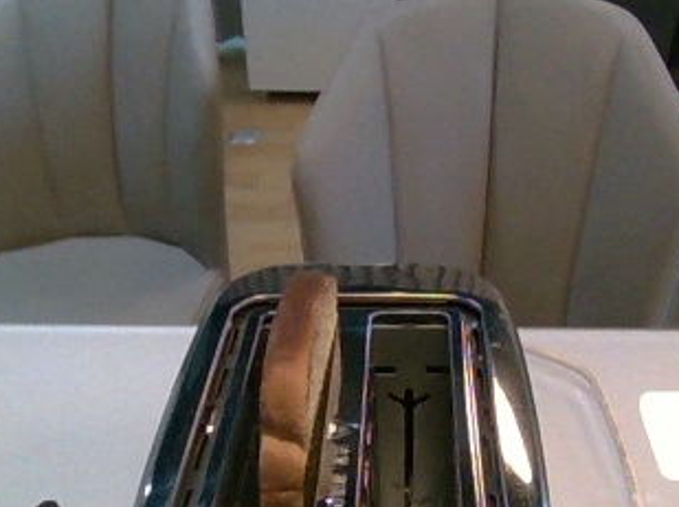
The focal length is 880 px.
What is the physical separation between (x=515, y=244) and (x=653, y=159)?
0.690ft

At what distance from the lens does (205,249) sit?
4.883 ft

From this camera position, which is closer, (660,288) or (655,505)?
(655,505)

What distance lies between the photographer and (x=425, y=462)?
467mm

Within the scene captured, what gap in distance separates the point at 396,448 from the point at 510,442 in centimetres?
13.0

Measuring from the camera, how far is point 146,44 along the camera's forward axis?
4.657 ft

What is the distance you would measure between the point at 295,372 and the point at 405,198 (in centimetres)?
80.6

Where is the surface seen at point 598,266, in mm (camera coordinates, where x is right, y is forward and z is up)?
(331, 1115, -18)

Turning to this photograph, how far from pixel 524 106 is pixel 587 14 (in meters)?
0.131

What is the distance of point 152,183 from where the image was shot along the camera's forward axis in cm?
151.5

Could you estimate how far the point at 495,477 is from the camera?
0.320 m

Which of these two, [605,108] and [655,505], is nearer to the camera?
[655,505]

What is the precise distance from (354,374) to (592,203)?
0.795 m

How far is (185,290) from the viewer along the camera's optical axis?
4.631 feet

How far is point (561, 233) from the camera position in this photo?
3.723 feet

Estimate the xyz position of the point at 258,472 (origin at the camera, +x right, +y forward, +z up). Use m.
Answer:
(-0.032, 0.341, -0.087)

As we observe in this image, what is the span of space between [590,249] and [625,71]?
0.220 m

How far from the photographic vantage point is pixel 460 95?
1108mm

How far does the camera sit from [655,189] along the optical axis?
1.040 m

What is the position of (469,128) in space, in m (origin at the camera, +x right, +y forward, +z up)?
(0.163, 1.119, 0.155)
